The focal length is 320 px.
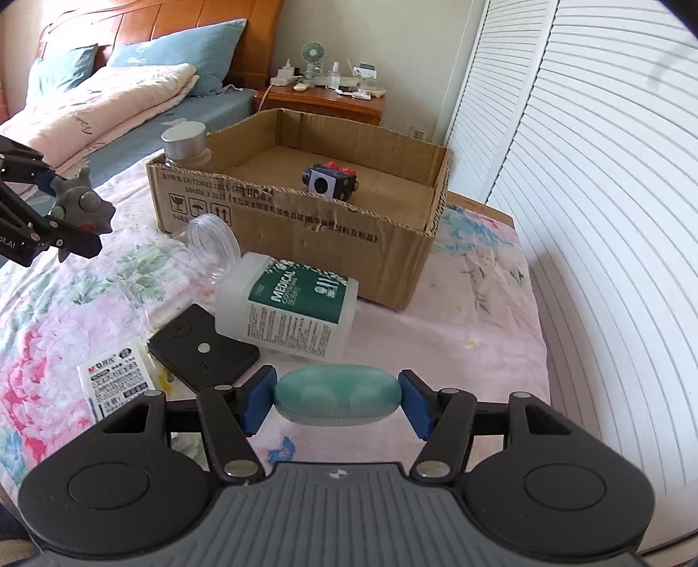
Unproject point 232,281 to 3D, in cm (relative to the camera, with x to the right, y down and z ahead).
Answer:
(-6.3, -1.1, 19.0)

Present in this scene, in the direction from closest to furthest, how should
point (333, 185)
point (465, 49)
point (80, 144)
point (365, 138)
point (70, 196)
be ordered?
point (70, 196), point (333, 185), point (365, 138), point (80, 144), point (465, 49)

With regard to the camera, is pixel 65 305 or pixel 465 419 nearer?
pixel 465 419

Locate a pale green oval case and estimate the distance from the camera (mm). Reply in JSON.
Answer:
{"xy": [338, 395], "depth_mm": 119}

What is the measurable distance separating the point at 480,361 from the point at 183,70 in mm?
1252

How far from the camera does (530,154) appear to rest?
54.0 centimetres

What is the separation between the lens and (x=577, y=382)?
13.12 inches

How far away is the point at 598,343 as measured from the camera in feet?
1.012

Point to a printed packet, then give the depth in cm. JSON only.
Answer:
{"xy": [118, 380], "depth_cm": 17.0}

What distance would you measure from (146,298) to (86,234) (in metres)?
0.079

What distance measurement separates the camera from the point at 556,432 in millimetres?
67

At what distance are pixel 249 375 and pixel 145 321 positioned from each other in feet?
0.313

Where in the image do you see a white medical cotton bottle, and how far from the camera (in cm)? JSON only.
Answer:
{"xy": [292, 301], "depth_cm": 18.8}

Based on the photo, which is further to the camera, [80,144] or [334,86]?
[334,86]

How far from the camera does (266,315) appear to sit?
188 millimetres

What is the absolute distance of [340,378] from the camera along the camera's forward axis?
12.2 cm

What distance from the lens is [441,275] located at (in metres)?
0.303

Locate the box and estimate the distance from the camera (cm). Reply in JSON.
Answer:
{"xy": [306, 227], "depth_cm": 22.9}

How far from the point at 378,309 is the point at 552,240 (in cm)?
38.9

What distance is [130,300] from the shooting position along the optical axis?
0.228 metres

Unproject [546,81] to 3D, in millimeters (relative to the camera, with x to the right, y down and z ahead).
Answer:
(430, -448, 455)
